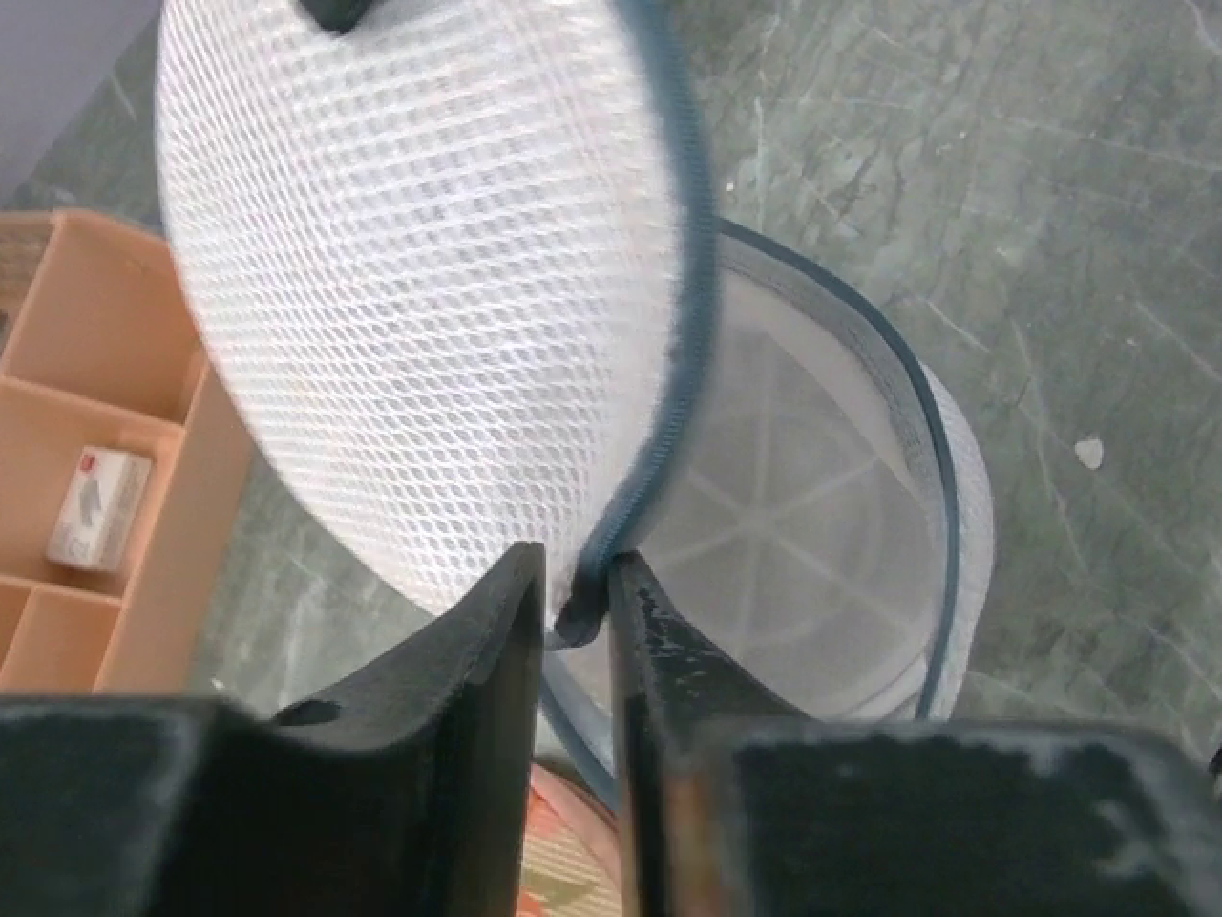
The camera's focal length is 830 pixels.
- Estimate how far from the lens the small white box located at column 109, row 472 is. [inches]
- 14.7in from the camera.
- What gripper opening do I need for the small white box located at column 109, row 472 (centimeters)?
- Approximately 3.3cm.
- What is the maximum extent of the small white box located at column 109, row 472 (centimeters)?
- 5.4cm or so.
